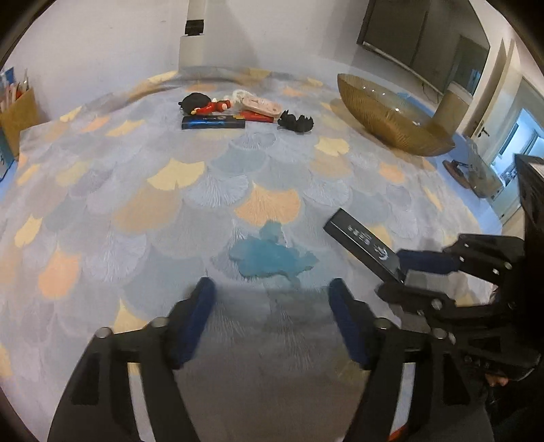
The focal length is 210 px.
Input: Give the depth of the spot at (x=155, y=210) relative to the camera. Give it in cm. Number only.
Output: 15
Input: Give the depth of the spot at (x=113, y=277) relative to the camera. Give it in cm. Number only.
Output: 11
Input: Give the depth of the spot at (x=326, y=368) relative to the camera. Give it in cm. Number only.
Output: 10
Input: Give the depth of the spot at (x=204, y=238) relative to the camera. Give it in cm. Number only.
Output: 14
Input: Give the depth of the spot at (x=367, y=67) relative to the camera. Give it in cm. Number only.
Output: 44
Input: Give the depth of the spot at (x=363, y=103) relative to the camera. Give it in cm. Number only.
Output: 25
